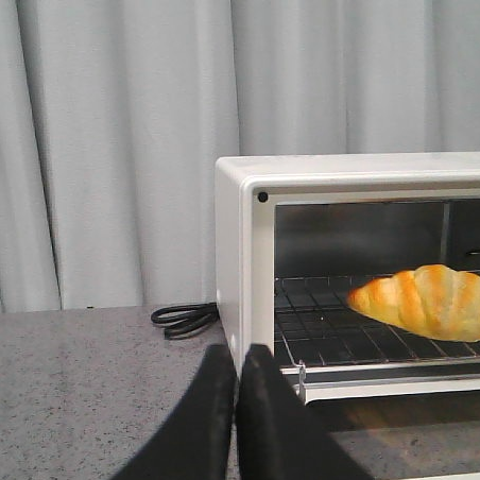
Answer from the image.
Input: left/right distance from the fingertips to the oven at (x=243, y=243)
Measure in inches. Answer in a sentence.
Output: The side-to-side move that centers the gripper on the oven at (x=243, y=243) is 0.4 inches to the right.
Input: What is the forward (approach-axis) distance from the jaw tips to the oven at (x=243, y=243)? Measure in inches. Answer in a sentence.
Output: The forward distance from the fingertips along the approach axis to the oven at (x=243, y=243) is 10.7 inches.
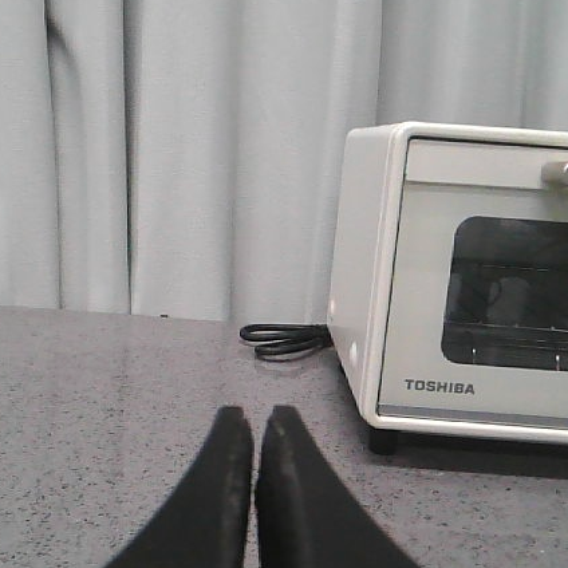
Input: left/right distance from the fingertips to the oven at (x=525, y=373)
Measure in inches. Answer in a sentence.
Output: The side-to-side move that centers the gripper on the oven is 6.3 inches to the right.
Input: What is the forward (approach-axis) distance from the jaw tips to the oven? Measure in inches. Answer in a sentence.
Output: The forward distance from the fingertips along the approach axis to the oven is 9.6 inches.
